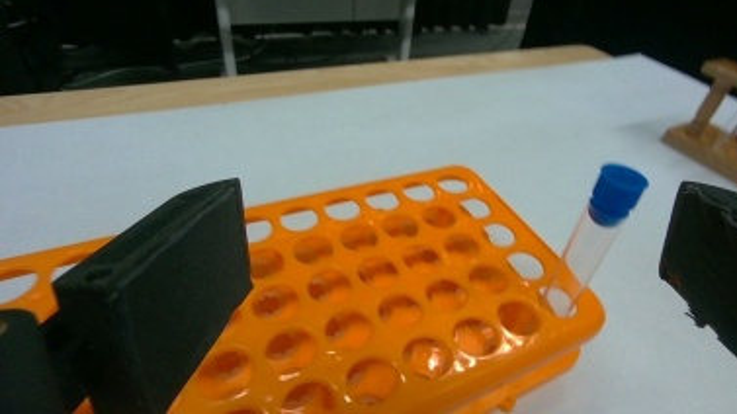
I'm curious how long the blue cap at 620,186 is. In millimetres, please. 22
